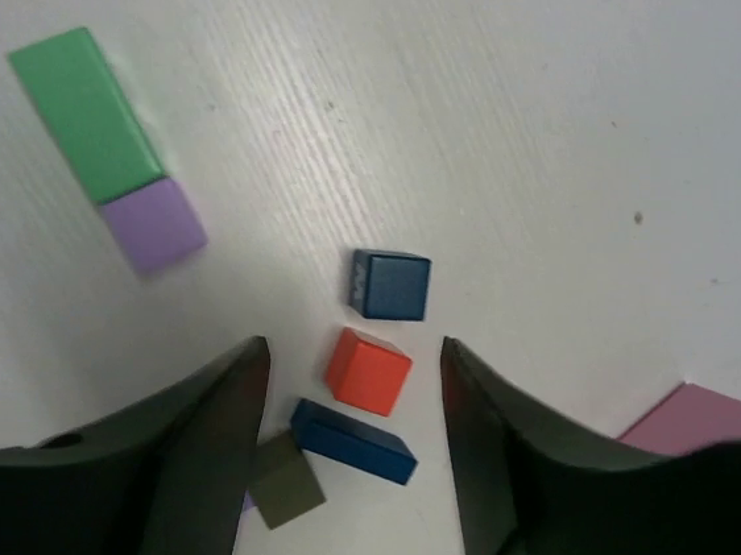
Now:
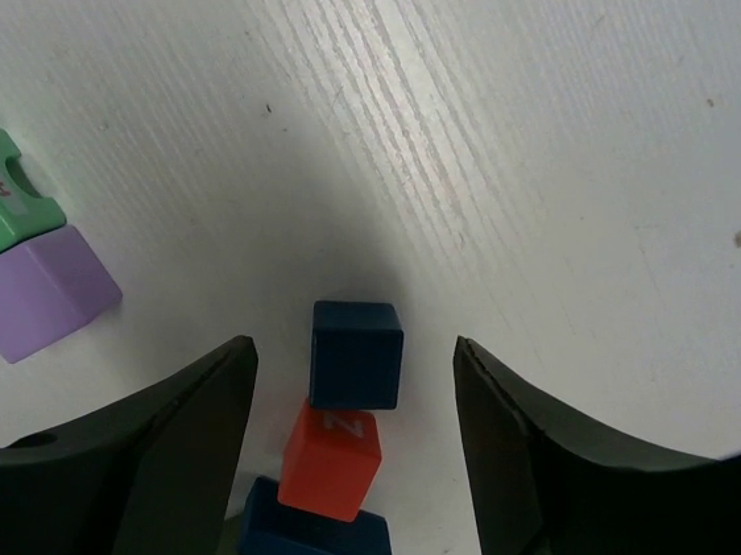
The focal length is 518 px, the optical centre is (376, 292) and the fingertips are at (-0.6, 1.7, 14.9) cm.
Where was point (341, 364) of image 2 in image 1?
[387, 282]
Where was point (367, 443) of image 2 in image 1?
[399, 352]
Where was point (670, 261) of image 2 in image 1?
[595, 231]
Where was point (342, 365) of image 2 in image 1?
[387, 283]
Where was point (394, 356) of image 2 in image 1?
[424, 278]
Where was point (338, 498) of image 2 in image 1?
[377, 397]
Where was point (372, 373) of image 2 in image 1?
[408, 291]
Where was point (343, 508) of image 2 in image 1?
[382, 404]
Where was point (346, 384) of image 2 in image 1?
[388, 297]
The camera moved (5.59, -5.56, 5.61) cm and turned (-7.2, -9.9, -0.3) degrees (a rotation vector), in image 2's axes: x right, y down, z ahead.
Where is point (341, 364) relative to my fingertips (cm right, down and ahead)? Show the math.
Match in image 1: (387, 282)
Lens distortion: small
Corrected for the turn = (387, 282) rotated by (7.2, 9.9, 0.3) degrees = (479, 216)
Shift in y = 216 - 364 = -148 px
Pixels from centre = 216 - 292 = -76 px
Depth = (focal length * move down - pixels from centre * move ahead) / shift = (518 * (-5.56) - (-76) * 5.61) / (-148) = (-2880.08 - (-426.36)) / (-148) = -2453.72 / (-148) = 16.6 cm
Right of the camera = (x - centre x) * depth / focal length = (341 - 376) * 16.6 / 518 = -1.1 cm
Down from the camera = (y - centre y) * depth / focal length = (364 - 292) * 16.6 / 518 = 2.3 cm
Offset = (right, down, depth) - fingertips = (-1.1, 2.3, 16.6) - (-0.6, 1.7, 14.9) = (-0.5, 0.6, 1.7) cm
If I closed now, would that point be between the fingertips? maybe
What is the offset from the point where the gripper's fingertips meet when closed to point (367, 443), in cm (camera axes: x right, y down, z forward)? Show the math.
Match in image 1: (399, 352)
Lens distortion: small
Corrected for the turn = (399, 352) rotated by (7.2, 9.9, 0.3) degrees = (490, 287)
Shift in y = 287 - 443 = -156 px
Pixels from centre = 287 - 292 = -5 px
Depth = (focal length * move down - pixels from centre * move ahead) / shift = (518 * (-5.56) - (-5) * 5.61) / (-156) = (-2880.08 - (-28.05)) / (-156) = -2852.03 / (-156) = 18.3 cm
Right of the camera = (x - centre x) * depth / focal length = (367 - 376) * 18.3 / 518 = -0.3 cm
Down from the camera = (y - centre y) * depth / focal length = (443 - 292) * 18.3 / 518 = 5.3 cm
Offset = (right, down, depth) - fingertips = (-0.3, 5.3, 18.3) - (-0.6, 1.7, 14.9) = (0.3, 3.6, 3.4) cm
If I closed now, would that point be between the fingertips? no
